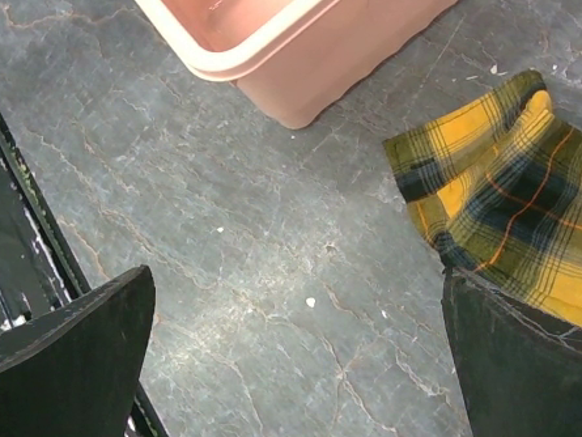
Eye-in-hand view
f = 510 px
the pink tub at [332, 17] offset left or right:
2.1 cm right
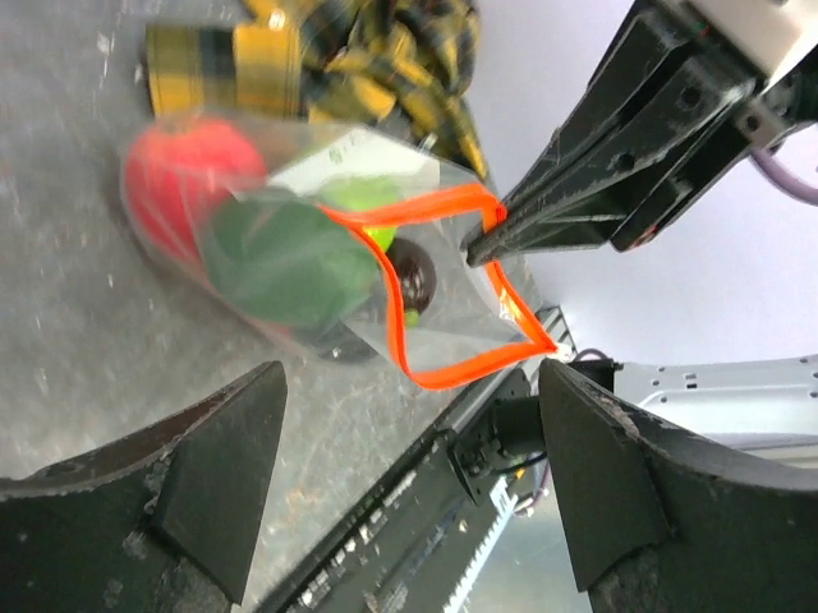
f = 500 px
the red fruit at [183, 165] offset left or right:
11.2 cm left
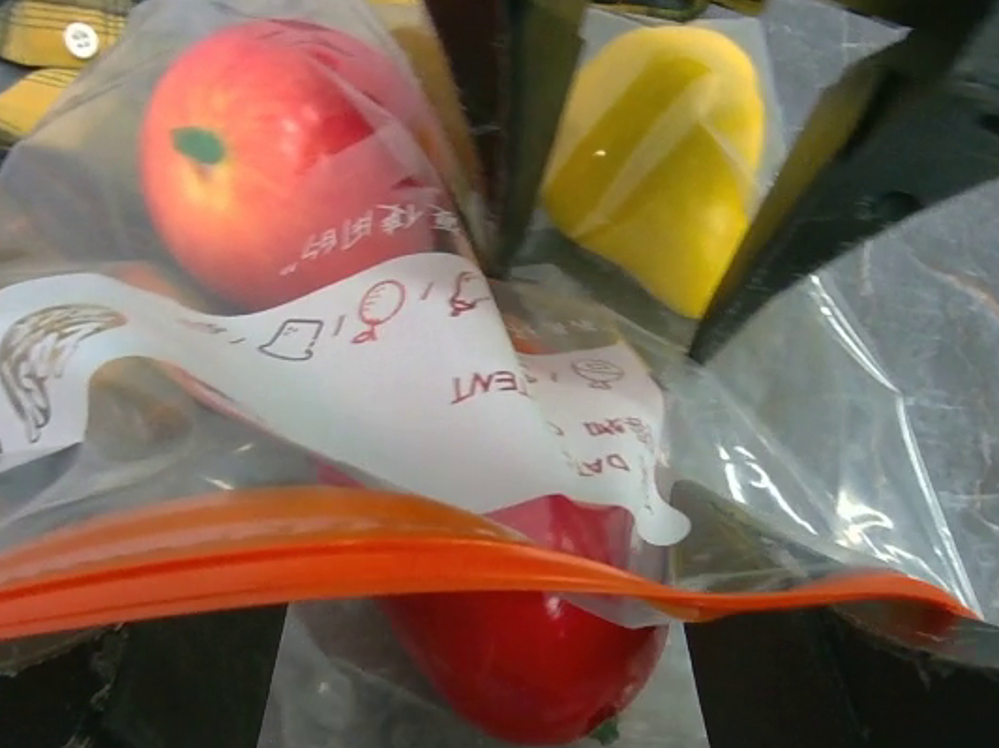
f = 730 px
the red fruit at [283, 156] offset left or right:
4.3 cm left
